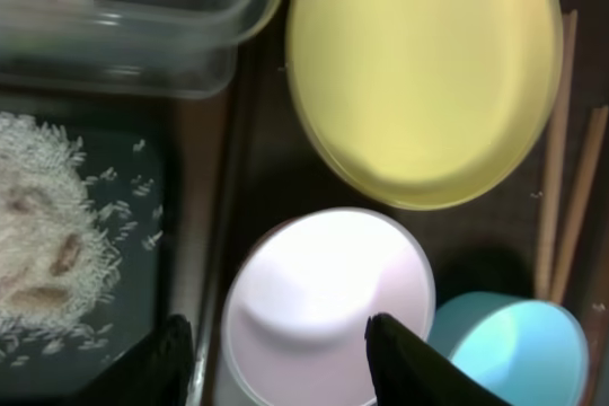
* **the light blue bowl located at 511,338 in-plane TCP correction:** 7 inches to the right; 6 inches down
